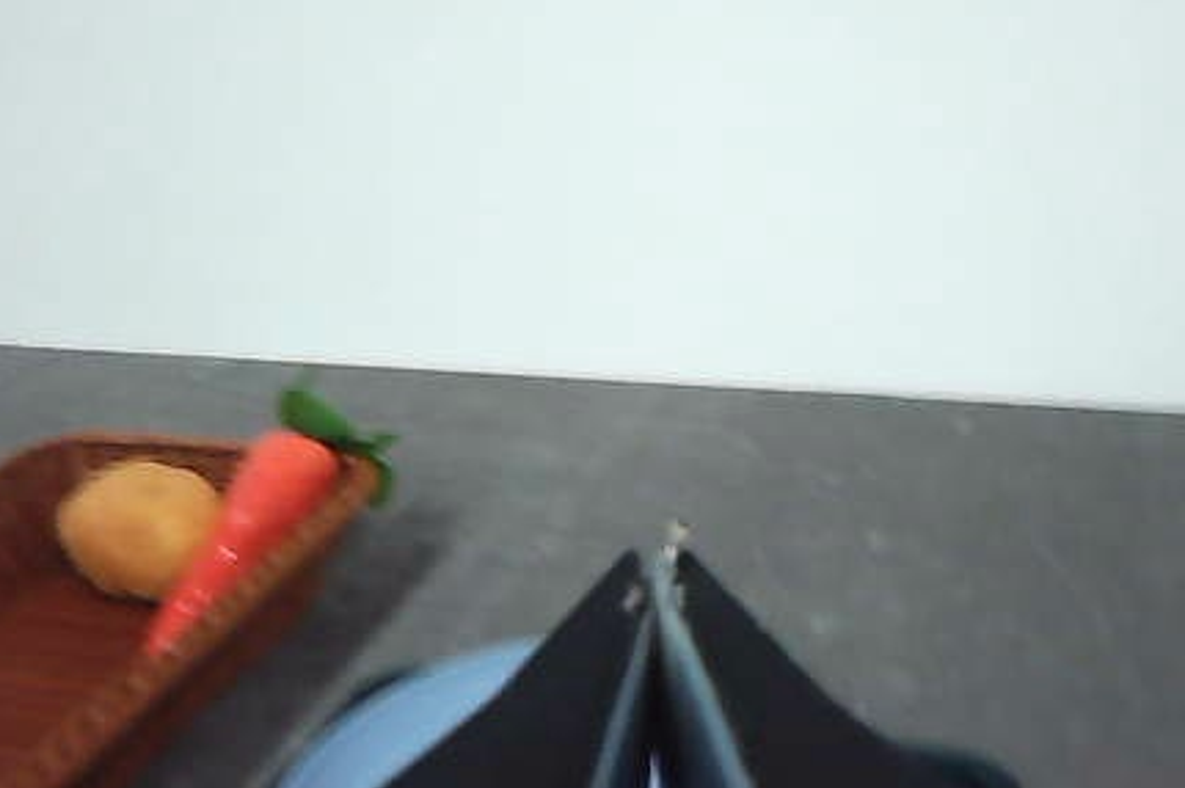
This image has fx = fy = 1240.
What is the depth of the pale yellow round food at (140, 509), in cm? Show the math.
Real size: about 6.0 cm
Edge pixels: (92, 579), (171, 466)
Size in pixels = sqrt((171 - 92)^2 + (579 - 466)^2) = 138 px
Depth = focal length * real size / size in pixels = 1240 * 6.0 / 138 = 53.9 cm
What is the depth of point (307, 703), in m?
0.52
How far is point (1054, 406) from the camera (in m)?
0.78
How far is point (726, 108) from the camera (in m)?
0.76
